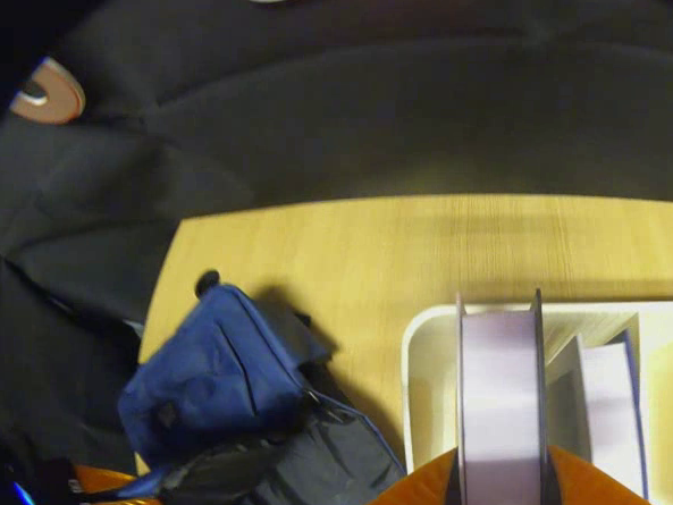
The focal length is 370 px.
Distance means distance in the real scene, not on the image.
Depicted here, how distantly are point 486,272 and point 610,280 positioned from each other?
6.24 inches

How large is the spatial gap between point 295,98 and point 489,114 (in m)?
0.172

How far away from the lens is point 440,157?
37.0 centimetres

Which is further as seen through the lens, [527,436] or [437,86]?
[437,86]

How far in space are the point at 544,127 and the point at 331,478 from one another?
0.453 metres

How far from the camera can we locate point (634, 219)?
1.206ft

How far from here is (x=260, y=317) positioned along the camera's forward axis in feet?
1.233

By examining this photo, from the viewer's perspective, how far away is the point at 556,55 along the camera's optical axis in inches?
7.65

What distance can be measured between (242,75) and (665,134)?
39.4cm

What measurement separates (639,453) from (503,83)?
309 millimetres

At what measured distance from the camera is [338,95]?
0.291 meters

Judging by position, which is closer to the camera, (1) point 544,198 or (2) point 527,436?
(2) point 527,436

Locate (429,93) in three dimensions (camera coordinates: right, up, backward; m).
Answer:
(0.063, 0.152, -0.273)

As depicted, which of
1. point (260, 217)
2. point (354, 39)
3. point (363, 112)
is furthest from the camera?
point (260, 217)

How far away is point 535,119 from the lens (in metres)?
0.275

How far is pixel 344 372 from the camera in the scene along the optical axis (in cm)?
41.4

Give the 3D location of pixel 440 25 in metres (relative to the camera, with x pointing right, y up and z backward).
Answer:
(0.048, 0.177, -0.198)

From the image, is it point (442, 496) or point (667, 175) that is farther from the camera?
point (667, 175)

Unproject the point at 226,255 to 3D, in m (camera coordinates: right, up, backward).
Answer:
(-0.185, -0.001, -0.585)

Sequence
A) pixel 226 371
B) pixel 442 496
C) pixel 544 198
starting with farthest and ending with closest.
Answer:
pixel 544 198 → pixel 226 371 → pixel 442 496

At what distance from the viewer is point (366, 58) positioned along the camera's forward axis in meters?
0.243

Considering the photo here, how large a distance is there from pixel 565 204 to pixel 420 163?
21.7 cm

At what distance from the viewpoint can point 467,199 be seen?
475 mm
